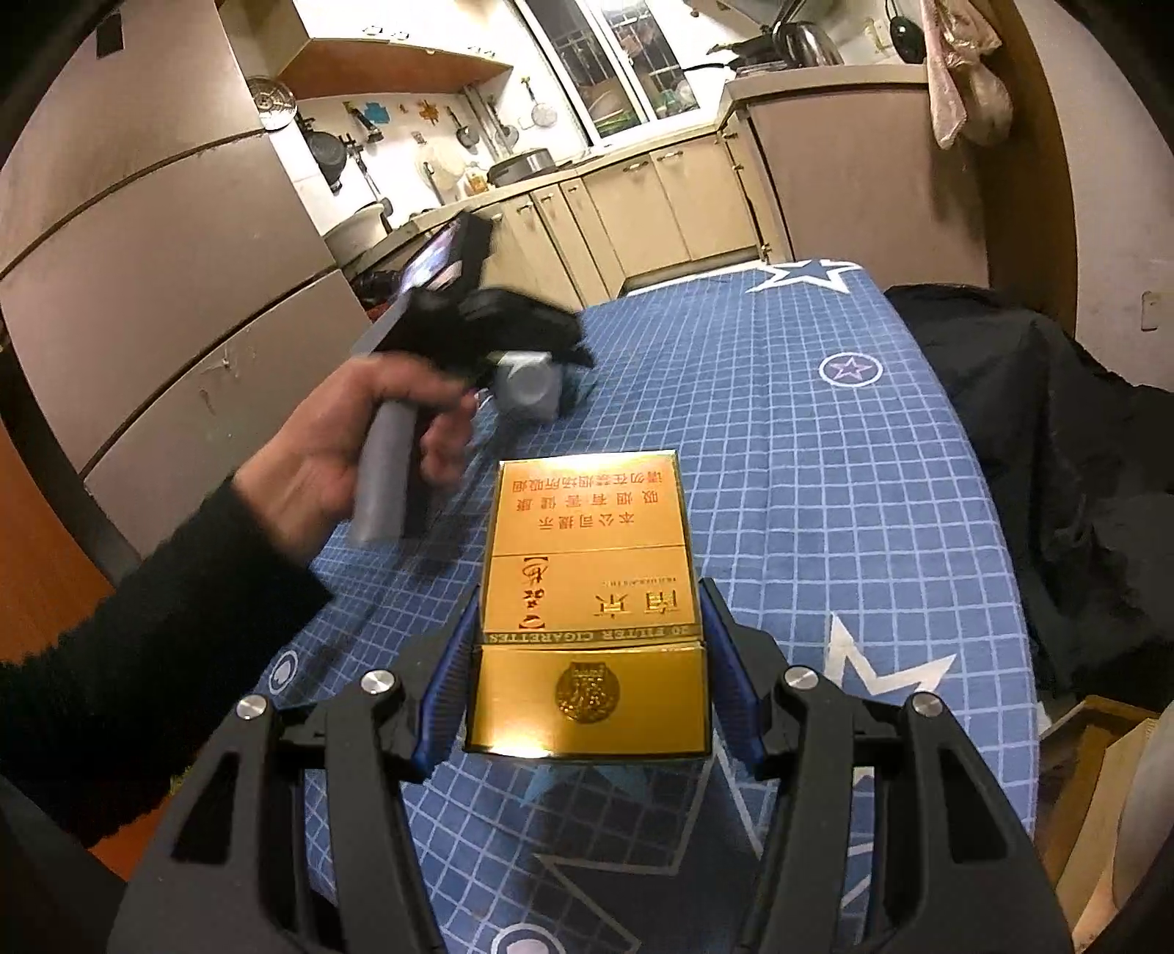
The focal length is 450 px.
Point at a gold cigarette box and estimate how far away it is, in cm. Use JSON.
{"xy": [588, 657], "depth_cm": 9.3}
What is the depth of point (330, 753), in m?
0.054
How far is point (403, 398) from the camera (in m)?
0.207
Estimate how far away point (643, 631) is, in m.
0.095
